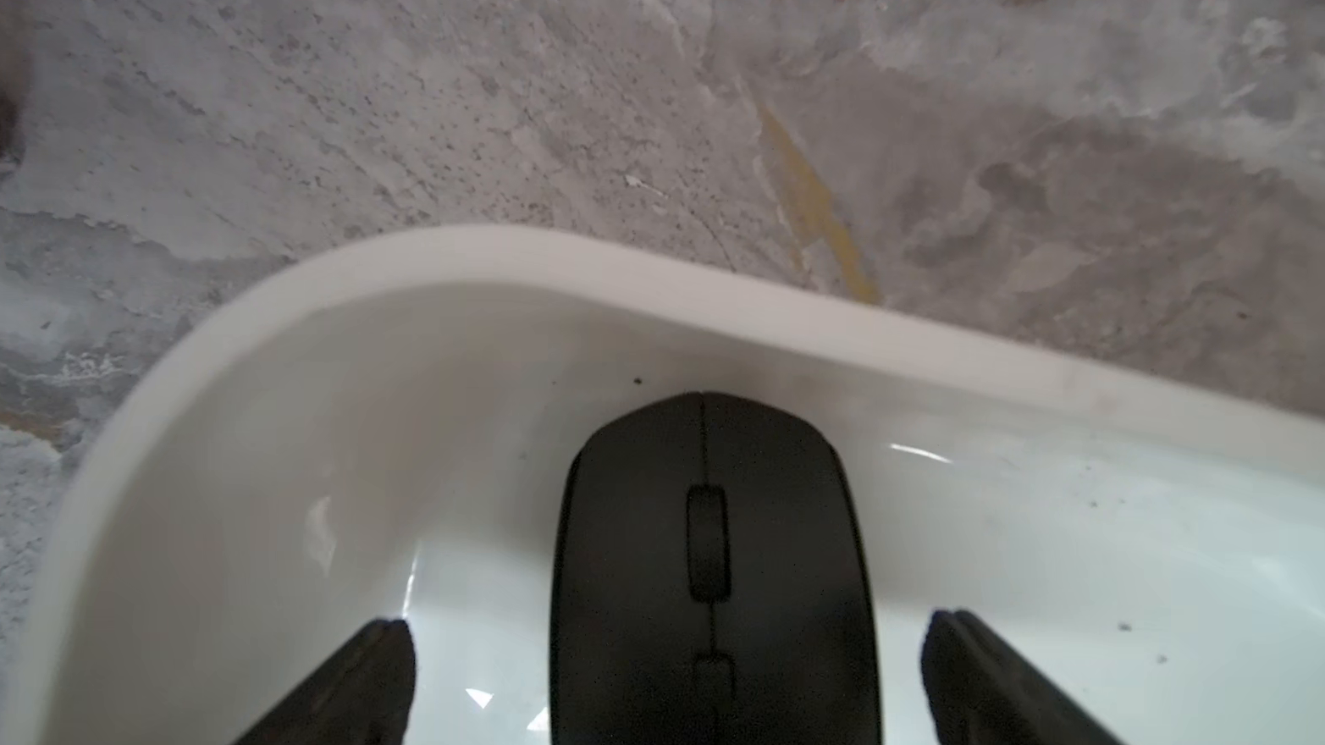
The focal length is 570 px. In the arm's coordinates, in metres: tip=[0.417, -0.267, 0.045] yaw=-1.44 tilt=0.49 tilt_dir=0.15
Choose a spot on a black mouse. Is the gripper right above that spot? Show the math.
Black mouse: at (714, 679)
Spot straight below the gripper: (669, 634)
Error right in the image ≈ 0.006 m
Error up in the image ≈ 0.001 m
Image right, in the arm's axes = (cos(yaw), sin(yaw)) = (cos(-1.44), sin(-1.44)) = (0.130, -0.991)
Image up, in the arm's axes = (-sin(yaw), cos(yaw)) = (0.991, 0.130)
Move = error right × image right + error up × image up = 0.006 × (0.130, -0.991) + 0.001 × (0.991, 0.130) = (0.002, -0.006) m
Target = tip + move = (0.417, -0.267) + (0.002, -0.006) = (0.419, -0.273) m
Distance to move = √(0.002² + (-0.006)²) = 0.006 m
Lined up (within 0.02 m)? 0.006 < 0.02, so yes
